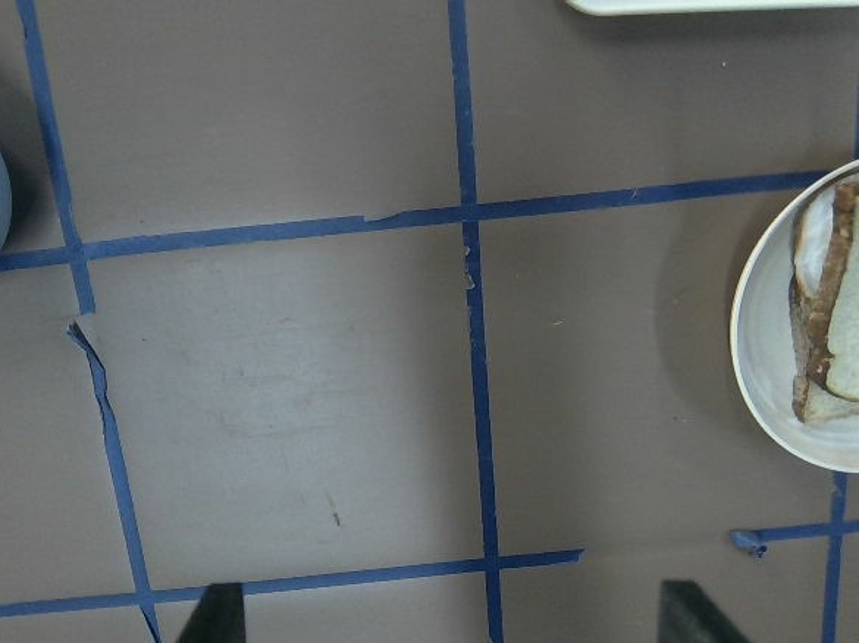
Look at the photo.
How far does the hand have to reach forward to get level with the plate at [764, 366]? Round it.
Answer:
27 cm
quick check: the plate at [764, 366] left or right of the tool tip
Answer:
Right
